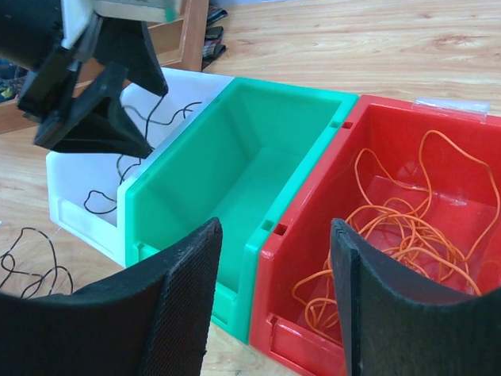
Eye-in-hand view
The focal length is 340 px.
Which way does the white bin seen at column 82, row 173 travel if it's shoved inward, toward the photo's middle, left or right?
right

Which way should the white bin seen at column 82, row 173 slide to reach the farther side edge of the photo, right or left?
right

